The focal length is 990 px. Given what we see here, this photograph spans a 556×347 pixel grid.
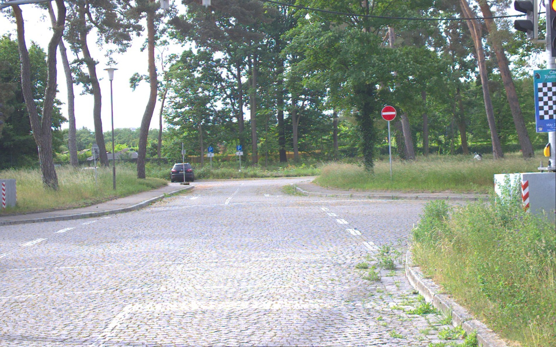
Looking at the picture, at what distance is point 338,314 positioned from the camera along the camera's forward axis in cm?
959

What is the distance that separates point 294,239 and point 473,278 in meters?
8.36

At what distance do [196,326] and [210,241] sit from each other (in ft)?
29.8

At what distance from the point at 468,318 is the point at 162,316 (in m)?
2.91

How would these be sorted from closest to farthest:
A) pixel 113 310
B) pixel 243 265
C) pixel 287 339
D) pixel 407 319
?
1. pixel 287 339
2. pixel 407 319
3. pixel 113 310
4. pixel 243 265

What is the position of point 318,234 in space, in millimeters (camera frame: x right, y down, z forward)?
(808, 1229, 19066)

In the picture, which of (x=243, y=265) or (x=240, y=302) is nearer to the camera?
(x=240, y=302)

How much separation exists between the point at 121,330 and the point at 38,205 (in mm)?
24384

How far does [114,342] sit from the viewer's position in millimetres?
8324

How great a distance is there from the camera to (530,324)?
25.5 feet

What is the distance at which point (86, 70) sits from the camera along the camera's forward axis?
5022cm

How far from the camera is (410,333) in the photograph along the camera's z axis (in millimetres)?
8727

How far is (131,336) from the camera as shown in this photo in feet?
28.1

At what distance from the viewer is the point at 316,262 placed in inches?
559

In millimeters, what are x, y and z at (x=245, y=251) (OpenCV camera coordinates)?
(-498, 1300, 15988)

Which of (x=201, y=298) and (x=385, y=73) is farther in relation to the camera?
(x=385, y=73)

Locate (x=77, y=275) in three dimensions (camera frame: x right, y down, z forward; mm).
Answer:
(-2708, 1428, 13540)

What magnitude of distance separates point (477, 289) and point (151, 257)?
7.21 meters

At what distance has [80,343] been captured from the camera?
8.24 metres

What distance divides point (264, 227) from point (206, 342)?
1276 centimetres

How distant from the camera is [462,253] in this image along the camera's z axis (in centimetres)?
1147

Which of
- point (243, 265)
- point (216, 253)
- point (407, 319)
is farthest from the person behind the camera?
point (216, 253)

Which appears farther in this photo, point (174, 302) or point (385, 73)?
point (385, 73)
